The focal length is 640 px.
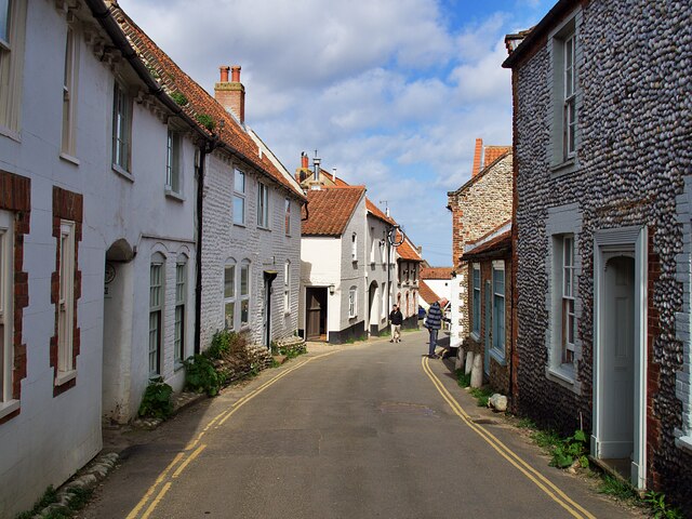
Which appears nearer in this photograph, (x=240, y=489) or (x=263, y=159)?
(x=240, y=489)

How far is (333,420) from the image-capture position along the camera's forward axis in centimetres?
1191

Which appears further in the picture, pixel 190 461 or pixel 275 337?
pixel 275 337

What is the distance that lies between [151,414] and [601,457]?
296 inches

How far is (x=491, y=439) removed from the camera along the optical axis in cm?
1077

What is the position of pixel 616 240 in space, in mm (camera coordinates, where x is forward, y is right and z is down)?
(8164, 3476, -243)

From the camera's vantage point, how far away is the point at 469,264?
69.2ft

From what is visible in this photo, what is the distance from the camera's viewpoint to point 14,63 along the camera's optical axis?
6062mm

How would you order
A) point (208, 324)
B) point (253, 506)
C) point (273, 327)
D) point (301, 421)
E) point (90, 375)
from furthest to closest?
point (273, 327), point (208, 324), point (301, 421), point (90, 375), point (253, 506)

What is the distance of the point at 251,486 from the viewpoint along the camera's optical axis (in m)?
7.74

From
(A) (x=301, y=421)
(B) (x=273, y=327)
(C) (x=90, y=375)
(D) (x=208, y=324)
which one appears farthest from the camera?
(B) (x=273, y=327)

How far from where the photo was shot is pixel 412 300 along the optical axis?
56.0 m

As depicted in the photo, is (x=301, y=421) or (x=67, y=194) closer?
(x=67, y=194)

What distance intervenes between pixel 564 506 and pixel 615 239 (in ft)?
11.0

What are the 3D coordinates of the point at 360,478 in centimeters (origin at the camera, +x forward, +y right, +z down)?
(812, 19, 279)

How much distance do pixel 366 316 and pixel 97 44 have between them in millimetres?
31163

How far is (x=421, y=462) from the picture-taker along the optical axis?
8.99 m

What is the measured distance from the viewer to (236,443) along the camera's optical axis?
32.6 ft

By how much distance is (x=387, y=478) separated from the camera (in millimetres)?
8141

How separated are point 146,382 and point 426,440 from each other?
5.23 meters

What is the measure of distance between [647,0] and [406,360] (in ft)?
59.8

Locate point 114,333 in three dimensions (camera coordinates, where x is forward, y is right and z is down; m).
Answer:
(10.65, -3.88, 1.24)

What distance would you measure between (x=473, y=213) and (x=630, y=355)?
56.0ft
